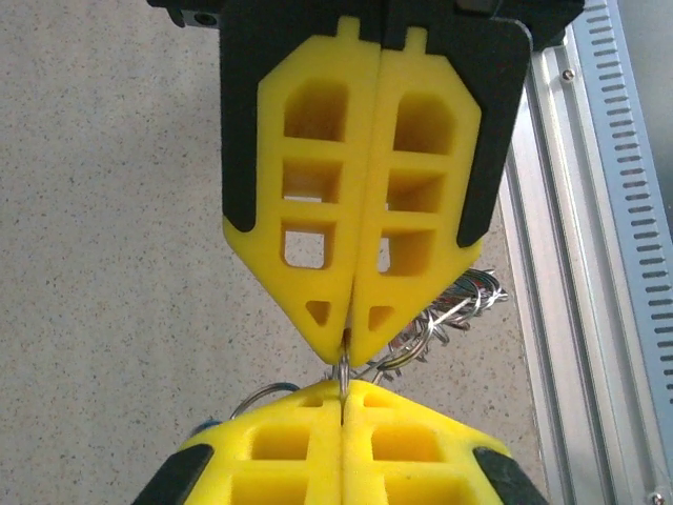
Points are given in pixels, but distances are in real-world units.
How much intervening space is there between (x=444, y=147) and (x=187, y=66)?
1.384 ft

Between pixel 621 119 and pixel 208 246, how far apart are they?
38.7 cm

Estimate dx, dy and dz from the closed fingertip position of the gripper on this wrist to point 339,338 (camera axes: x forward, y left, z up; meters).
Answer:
(-0.009, 0.001, 0.017)

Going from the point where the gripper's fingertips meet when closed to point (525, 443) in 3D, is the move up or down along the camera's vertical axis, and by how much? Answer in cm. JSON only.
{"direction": "down", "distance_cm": 12.2}

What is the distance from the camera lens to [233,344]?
37.7 centimetres

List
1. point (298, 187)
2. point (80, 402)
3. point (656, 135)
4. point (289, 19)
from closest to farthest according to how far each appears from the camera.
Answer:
point (289, 19) < point (298, 187) < point (656, 135) < point (80, 402)

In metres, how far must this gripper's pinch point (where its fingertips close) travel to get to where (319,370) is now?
0.279

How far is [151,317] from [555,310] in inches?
14.36

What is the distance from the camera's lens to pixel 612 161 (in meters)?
0.346

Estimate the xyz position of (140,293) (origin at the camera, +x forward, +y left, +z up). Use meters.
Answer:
(0.397, 0.191, -0.040)

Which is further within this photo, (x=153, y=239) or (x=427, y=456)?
(x=153, y=239)

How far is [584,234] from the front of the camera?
0.342 meters

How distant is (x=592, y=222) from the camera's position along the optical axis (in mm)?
342

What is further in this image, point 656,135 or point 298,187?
point 656,135

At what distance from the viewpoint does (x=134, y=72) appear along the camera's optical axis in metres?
0.430

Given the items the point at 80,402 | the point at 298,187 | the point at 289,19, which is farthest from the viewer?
the point at 80,402

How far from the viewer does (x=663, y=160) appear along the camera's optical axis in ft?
1.125

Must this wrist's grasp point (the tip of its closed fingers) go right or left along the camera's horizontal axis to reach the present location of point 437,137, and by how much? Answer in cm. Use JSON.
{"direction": "right", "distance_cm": 1.8}

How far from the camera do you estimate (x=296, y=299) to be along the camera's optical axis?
8.1 centimetres

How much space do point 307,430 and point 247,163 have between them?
4.8 cm

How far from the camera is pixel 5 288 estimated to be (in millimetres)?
420

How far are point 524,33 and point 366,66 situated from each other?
0.027 m

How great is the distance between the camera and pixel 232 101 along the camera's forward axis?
69mm

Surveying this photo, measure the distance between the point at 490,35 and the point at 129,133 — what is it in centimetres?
43.6

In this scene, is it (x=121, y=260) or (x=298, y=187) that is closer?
(x=298, y=187)

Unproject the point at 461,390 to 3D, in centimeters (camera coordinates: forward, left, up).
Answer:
(34.3, -10.5, -11.7)

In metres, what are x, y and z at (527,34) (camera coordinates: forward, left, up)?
(0.069, -0.032, 0.037)
